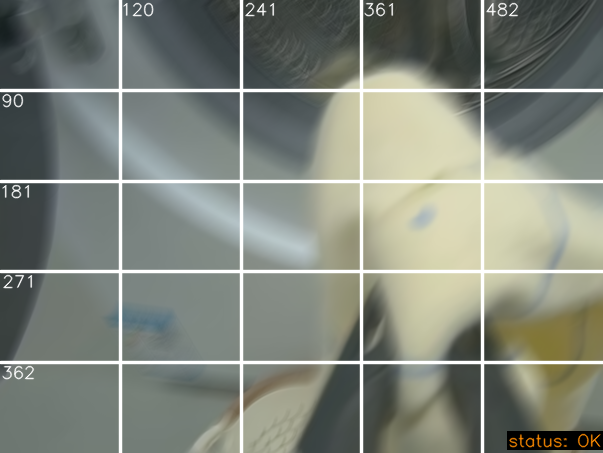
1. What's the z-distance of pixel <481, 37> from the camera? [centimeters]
approximately 58.1 cm
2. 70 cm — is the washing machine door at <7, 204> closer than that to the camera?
yes
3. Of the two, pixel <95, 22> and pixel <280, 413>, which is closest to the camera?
pixel <95, 22>
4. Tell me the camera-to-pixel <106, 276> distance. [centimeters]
approximately 48.2 cm
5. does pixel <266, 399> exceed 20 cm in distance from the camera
yes
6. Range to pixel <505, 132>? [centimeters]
approximately 28.7 cm
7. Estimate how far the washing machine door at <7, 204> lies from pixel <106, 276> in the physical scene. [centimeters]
approximately 18.0 cm
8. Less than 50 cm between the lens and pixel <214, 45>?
yes
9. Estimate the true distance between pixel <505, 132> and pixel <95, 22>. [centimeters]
approximately 26.7 cm
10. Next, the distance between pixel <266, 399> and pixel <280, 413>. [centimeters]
approximately 2.7 cm
